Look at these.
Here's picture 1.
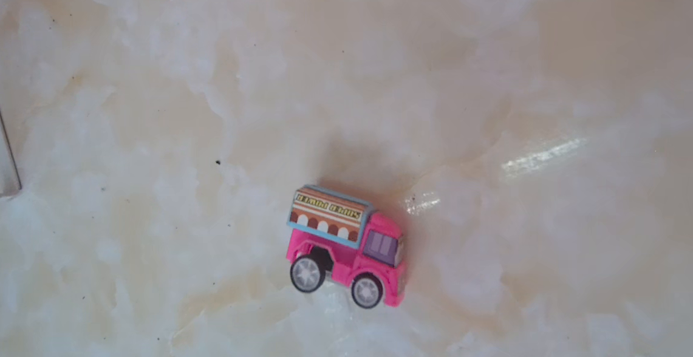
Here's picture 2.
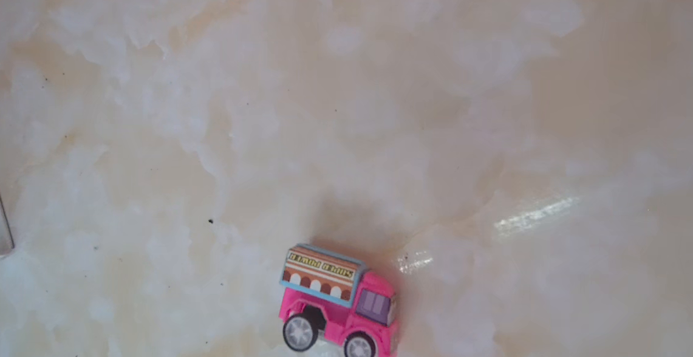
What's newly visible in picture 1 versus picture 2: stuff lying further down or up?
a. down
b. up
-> a
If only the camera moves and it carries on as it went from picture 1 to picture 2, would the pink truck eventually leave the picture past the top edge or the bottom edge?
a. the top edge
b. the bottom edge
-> b
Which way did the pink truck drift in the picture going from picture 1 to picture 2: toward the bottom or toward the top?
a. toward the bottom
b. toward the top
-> a
